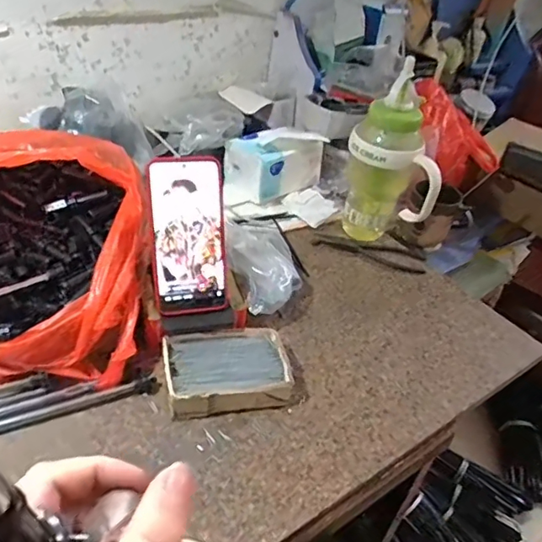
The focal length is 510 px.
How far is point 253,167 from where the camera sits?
2.651 ft

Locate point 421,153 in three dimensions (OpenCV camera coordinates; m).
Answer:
(0.210, -0.164, 0.719)

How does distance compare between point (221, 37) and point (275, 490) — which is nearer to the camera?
point (275, 490)

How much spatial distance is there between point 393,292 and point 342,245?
0.376 ft

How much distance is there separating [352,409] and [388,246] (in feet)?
1.10

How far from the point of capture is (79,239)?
23.07 inches

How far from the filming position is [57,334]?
0.50m

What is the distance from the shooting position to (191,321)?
568 millimetres

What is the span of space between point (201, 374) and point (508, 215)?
2.646 ft

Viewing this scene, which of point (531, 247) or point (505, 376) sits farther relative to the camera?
point (531, 247)

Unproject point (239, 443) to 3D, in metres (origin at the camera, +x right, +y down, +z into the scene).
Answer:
(-0.032, 0.172, 0.514)

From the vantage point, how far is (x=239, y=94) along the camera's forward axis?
929mm

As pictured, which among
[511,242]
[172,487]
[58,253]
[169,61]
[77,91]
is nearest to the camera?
[172,487]

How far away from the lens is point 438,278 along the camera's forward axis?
2.558 feet

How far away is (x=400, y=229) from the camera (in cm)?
95.1

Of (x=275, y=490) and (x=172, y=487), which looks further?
(x=275, y=490)

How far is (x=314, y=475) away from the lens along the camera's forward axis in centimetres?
49.6

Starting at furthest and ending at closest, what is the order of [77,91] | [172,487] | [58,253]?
[77,91]
[58,253]
[172,487]

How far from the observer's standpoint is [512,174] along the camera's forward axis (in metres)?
0.98

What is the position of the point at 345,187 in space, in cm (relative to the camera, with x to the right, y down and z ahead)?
(13.1, -14.7, 90.5)

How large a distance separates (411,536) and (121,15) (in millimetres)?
1143

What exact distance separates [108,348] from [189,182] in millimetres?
197

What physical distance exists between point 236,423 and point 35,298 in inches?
9.81
